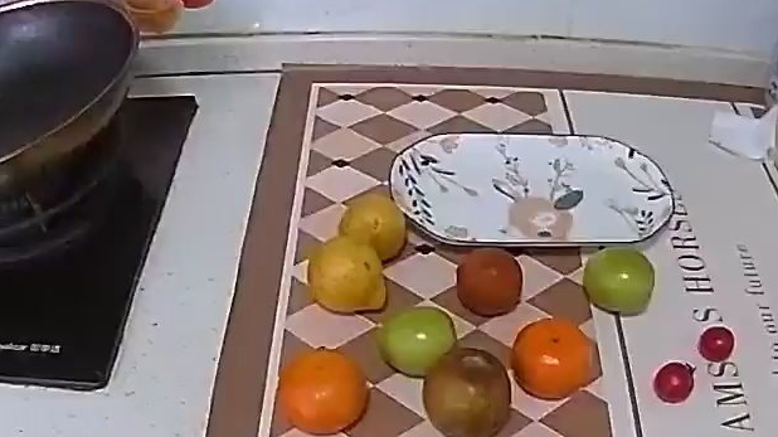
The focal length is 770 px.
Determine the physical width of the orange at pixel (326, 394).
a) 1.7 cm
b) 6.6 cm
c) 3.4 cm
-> b
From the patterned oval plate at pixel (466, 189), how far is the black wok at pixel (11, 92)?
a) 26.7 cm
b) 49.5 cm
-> b
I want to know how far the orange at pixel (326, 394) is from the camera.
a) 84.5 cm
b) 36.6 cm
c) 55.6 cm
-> c
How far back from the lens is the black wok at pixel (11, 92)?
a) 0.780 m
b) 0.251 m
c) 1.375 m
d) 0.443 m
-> a
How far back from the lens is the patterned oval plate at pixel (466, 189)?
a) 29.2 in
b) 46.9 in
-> a
